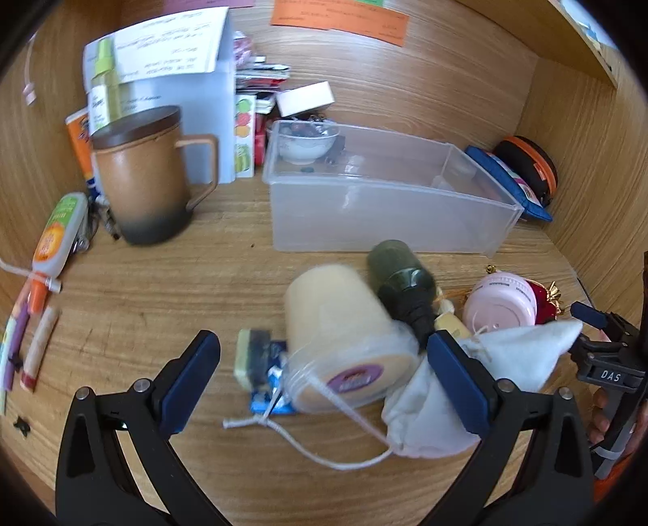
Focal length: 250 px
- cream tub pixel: column 344, row 336
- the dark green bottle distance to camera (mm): 158
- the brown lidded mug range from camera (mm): 147
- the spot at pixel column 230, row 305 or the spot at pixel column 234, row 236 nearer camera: spot at pixel column 230, row 305
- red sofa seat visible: no
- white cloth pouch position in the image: column 428, row 414
